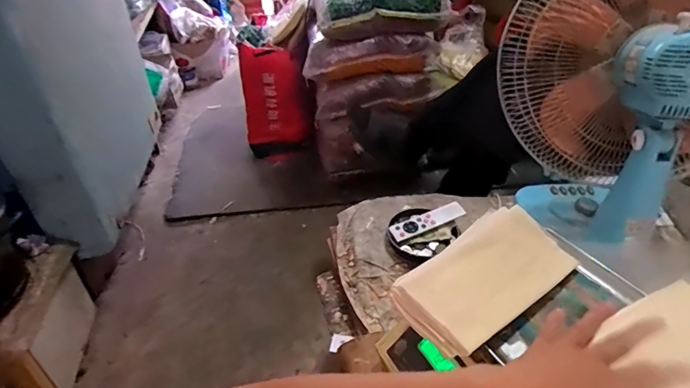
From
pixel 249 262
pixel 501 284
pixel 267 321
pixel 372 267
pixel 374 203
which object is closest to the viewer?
pixel 501 284

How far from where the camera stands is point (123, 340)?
120.4cm

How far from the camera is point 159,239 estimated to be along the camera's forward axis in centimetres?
149.5

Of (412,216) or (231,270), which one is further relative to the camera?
(231,270)

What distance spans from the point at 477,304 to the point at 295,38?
1.487 meters

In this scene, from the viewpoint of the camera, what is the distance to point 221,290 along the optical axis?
1.369 metres

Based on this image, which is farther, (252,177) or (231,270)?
(252,177)

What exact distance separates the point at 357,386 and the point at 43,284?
869 millimetres

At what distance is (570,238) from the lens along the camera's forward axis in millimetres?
765

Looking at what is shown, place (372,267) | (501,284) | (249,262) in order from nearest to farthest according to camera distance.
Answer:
(501,284), (372,267), (249,262)

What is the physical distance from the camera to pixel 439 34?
201.7cm

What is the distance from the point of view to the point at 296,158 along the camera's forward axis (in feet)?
6.392

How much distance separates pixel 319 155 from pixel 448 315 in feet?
4.488

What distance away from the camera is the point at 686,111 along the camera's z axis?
0.566m

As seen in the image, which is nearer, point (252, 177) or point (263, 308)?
point (263, 308)

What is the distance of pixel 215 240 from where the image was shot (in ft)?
4.990

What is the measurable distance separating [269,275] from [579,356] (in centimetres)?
116.0

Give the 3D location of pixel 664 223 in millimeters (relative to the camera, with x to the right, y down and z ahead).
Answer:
(646, 59, 882)

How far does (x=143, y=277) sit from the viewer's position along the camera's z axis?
1.358 meters

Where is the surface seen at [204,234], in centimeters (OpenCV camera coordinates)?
(-49.1, 14.3, 152.9)

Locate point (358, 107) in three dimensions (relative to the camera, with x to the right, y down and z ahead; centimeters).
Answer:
(4.8, -31.2, 158.2)

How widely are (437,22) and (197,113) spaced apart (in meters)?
1.451
